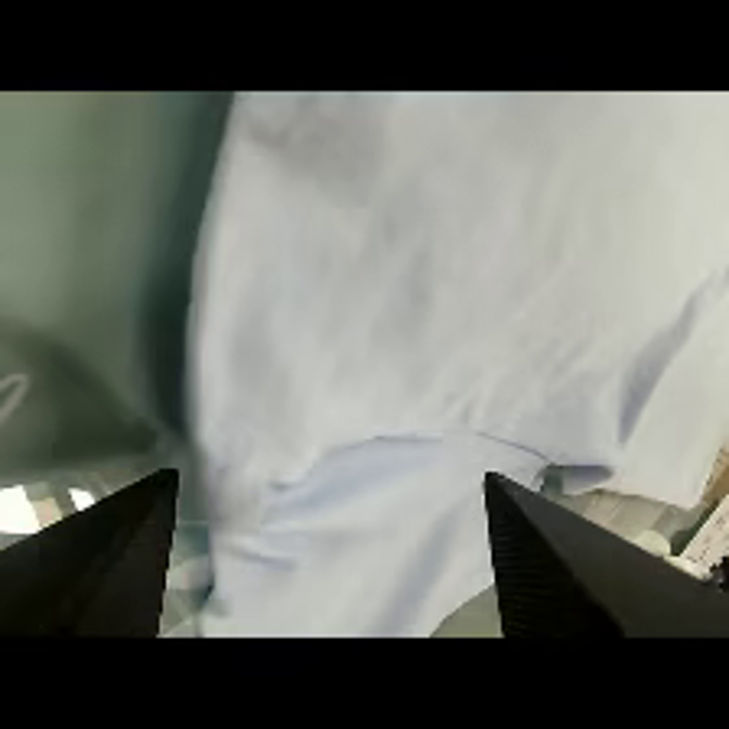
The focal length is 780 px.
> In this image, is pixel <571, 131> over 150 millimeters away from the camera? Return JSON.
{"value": true}
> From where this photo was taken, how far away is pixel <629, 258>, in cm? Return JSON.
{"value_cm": 30.0}
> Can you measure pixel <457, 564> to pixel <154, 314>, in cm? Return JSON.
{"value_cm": 22.3}
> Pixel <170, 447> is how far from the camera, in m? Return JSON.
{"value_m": 0.183}
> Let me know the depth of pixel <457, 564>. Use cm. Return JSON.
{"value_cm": 34.1}
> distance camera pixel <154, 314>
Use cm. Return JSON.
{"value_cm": 15.9}
